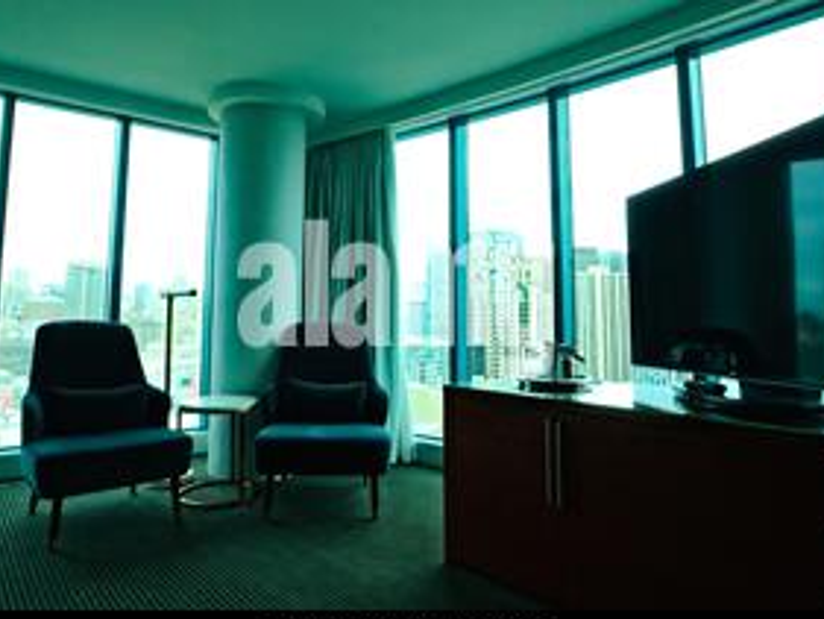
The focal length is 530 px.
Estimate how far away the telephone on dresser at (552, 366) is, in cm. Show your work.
Opposite edges: (518, 382), (588, 382)
True span ≈ 28.3 cm
Span in pixels = 588 − 518 = 70 px
Distance from the camera = focal length × true span / span in pixels = 530 × 28.3 / 70 = 214.3 cm
